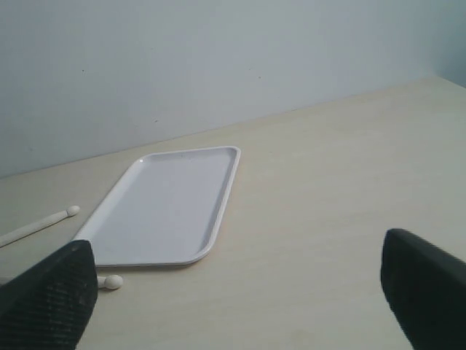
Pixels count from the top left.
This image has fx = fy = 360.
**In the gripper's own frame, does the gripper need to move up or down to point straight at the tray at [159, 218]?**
down

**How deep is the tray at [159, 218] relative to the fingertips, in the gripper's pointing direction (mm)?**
330

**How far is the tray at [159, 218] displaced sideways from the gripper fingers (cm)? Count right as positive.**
-9.6

